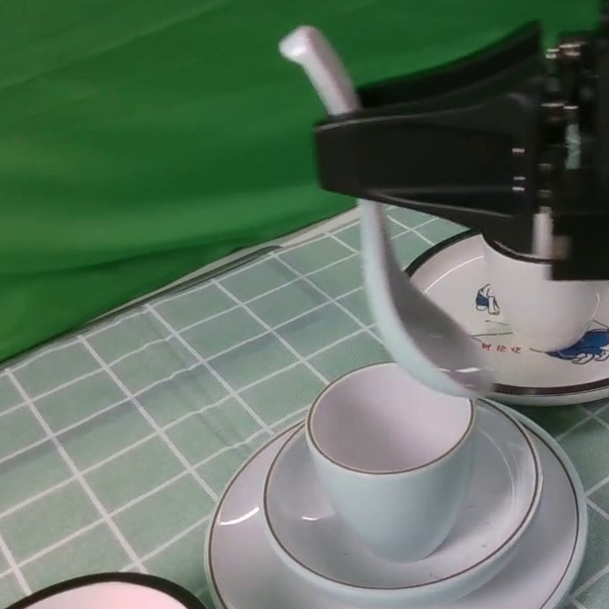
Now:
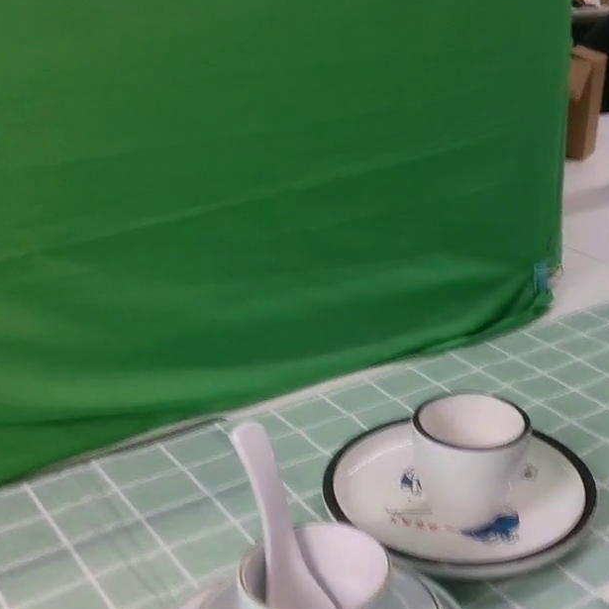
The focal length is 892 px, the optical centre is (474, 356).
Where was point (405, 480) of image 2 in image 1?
[480, 299]
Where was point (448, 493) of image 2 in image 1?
[528, 312]
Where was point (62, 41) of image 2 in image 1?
out of view
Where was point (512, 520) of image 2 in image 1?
[603, 334]
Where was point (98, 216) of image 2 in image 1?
[99, 26]
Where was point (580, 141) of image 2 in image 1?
out of view
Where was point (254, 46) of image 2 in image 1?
out of view
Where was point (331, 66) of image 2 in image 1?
out of view
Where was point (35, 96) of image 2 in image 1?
out of view
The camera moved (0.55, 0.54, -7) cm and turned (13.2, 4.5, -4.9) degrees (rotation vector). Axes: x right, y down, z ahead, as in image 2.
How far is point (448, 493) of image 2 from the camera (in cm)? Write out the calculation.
Match in image 1: (528, 312)
Lens distortion: small
With the camera's turn undone = (528, 312) rotated by (-13.2, -4.5, 4.9) degrees = (453, 521)
Parallax in y = 521 - 493 = 28 px
Pixels from centre = 521 - 356 = 165 px
Depth = (focal length * move down - pixels from centre * move ahead) / parallax = (892 * 0.54 - 165 * (-7)) / 28 = (481.68 - (-1155)) / 28 = 1636.68 / 28 = 58.5 cm
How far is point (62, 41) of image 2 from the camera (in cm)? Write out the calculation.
Match in image 1: out of view, so can't triangulate
Depth: about 56.6 cm
